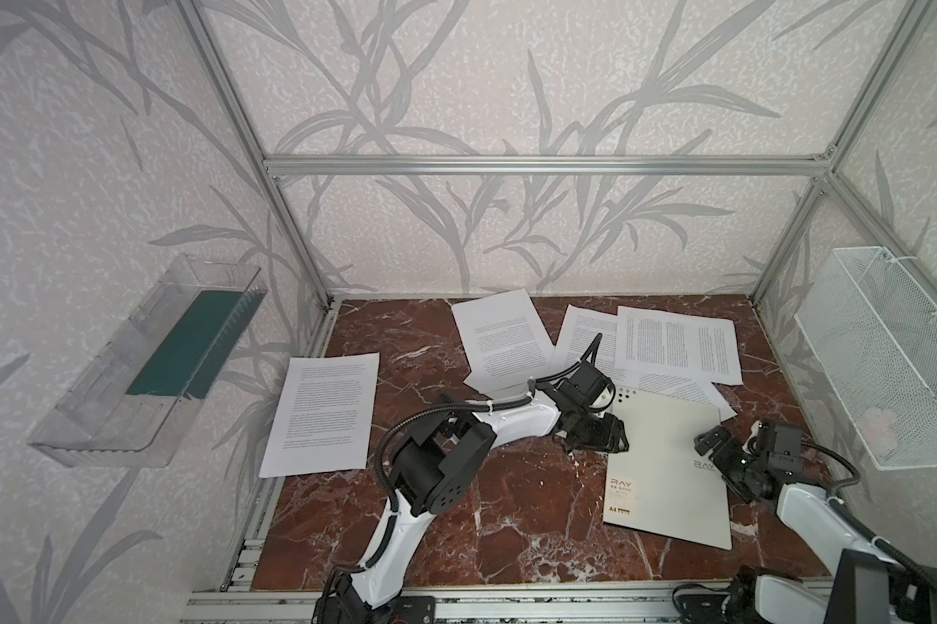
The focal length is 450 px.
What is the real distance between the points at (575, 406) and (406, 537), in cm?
32.1
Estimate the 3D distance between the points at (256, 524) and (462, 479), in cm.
59.3
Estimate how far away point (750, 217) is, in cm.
109.7
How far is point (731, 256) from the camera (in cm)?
119.2
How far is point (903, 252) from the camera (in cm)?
79.5
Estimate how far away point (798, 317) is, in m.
0.933
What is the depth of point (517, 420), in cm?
63.4
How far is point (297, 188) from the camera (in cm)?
101.7
